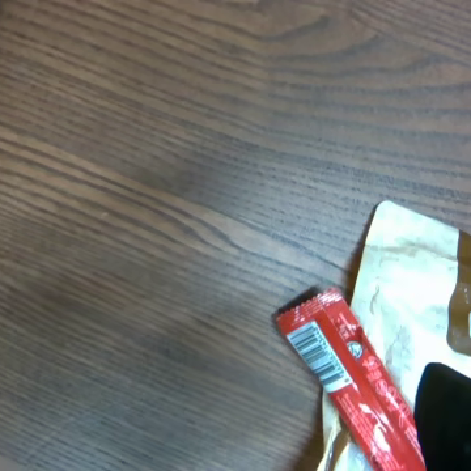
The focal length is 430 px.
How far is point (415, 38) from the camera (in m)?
0.23
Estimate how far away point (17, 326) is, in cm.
22.3
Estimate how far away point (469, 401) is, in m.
0.08
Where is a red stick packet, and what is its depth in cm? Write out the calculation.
Position in the image: (319, 326)
Endpoints: (334, 402), (384, 372)
Apparent span = √((384 − 334)² + (402 − 372)²) = 58 px
Physical span ≈ 2.8 cm
Distance = focal length × physical span ÷ apparent span = 430 × 2.8 ÷ 58 = 20.8 cm
